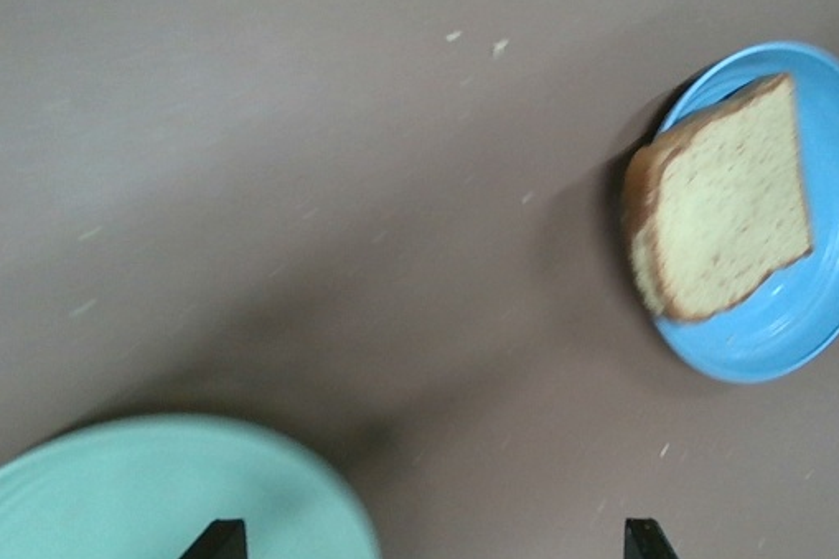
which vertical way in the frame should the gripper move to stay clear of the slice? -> down
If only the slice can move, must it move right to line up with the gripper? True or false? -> false
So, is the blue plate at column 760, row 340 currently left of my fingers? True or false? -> false
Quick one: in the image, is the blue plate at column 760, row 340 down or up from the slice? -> down
